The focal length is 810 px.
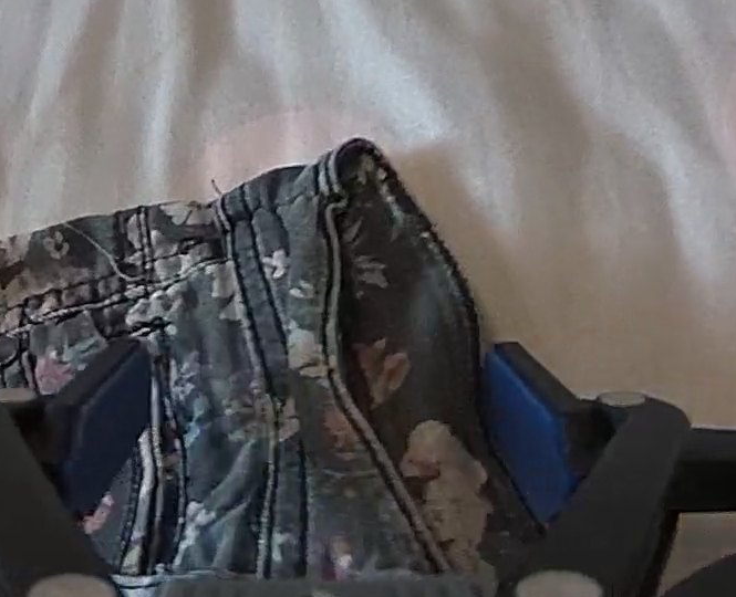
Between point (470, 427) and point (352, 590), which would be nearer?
point (352, 590)

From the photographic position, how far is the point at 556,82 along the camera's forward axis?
7.98 inches

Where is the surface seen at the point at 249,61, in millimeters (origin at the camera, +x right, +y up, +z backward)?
(-32, 64, -217)

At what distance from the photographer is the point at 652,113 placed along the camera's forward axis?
19.6 cm

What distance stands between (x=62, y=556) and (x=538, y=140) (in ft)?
0.53

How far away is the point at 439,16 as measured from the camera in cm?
21.5

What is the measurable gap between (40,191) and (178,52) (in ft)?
0.18

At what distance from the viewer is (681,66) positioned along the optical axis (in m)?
0.20

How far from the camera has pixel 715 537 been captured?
14.6cm

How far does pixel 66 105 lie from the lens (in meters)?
0.22

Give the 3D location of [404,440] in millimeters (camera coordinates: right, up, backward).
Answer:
(7, -26, -149)

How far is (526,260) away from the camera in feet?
0.61

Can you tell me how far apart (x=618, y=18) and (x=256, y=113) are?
0.10m

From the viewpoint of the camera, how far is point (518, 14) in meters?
0.21

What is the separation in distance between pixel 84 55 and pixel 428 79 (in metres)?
0.10

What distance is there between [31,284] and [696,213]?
0.506 feet

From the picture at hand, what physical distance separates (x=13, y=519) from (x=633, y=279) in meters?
0.15

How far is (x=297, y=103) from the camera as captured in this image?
8.25 inches

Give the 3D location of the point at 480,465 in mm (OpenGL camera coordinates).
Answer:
(20, -31, -148)
